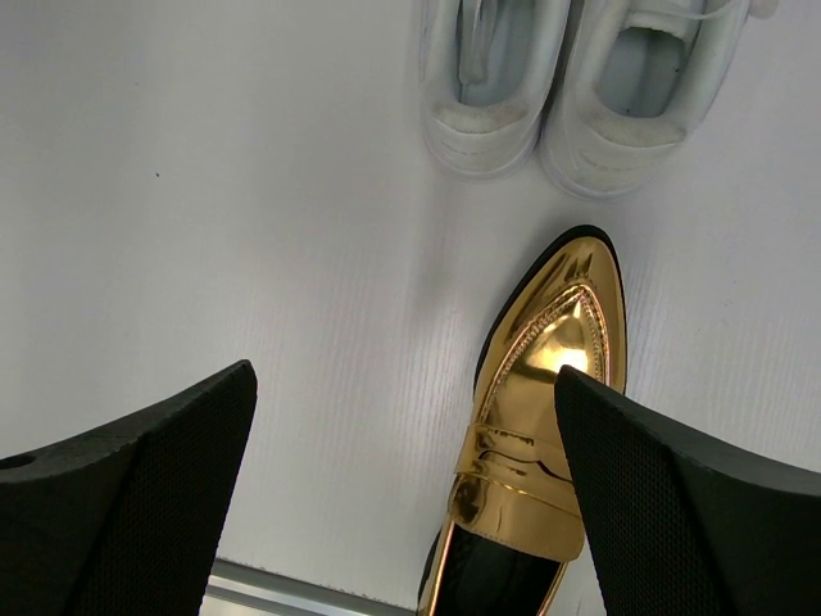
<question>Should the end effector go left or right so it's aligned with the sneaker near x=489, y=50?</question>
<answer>Right.</answer>
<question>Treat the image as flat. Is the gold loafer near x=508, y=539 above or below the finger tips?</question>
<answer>The gold loafer near x=508, y=539 appears below the finger tips in the image.</answer>
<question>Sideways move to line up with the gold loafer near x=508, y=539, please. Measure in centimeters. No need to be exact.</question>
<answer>Estimate: 5 centimeters to the right.</answer>
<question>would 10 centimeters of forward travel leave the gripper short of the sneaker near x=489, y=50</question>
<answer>Yes.</answer>
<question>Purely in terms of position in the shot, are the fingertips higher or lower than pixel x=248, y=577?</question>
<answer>The fingertips are higher in the shot.</answer>
